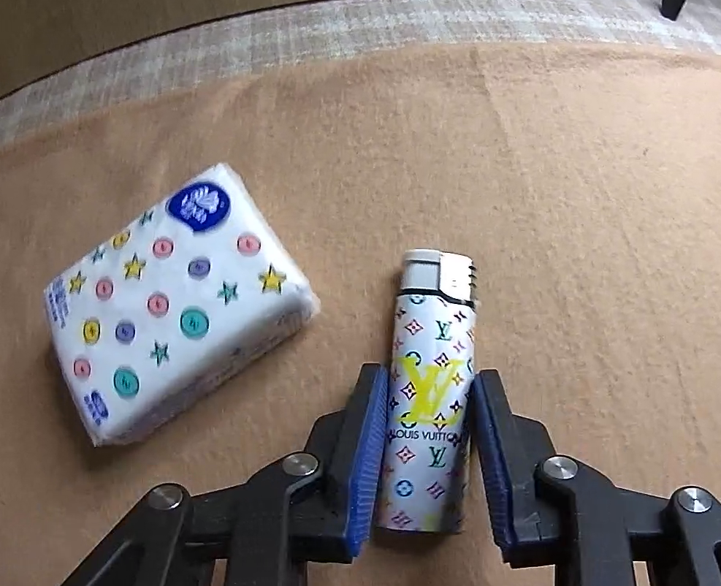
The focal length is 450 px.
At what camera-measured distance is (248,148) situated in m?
0.164

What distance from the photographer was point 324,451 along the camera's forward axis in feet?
0.296

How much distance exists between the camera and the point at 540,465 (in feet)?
0.252

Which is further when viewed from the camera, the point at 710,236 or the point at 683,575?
the point at 710,236

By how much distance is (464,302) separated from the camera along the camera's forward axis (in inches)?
5.08

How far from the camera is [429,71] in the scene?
0.575ft

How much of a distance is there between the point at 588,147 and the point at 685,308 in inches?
2.99

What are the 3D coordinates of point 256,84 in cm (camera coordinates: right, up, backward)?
(-4.8, 8.8, -17.7)

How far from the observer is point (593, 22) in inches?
7.69

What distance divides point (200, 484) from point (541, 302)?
4.82 inches

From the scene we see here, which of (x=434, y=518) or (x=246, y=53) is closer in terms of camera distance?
(x=434, y=518)

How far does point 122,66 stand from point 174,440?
18.9 cm

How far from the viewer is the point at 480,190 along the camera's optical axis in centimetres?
15.3

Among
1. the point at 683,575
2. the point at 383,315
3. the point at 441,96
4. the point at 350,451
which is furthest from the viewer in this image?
the point at 441,96

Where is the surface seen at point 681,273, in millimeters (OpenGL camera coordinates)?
(119, 6, -138)

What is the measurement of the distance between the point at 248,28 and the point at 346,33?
0.173 ft

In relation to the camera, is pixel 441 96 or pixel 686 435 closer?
pixel 686 435

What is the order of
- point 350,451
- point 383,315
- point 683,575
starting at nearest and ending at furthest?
point 683,575
point 350,451
point 383,315

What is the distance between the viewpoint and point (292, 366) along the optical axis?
0.134 metres

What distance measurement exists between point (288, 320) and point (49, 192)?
5.46 inches

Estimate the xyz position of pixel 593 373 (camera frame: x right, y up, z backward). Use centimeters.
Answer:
(7.3, -2.7, -12.8)

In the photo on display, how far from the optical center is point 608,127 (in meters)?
0.163

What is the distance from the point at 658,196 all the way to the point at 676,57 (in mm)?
113
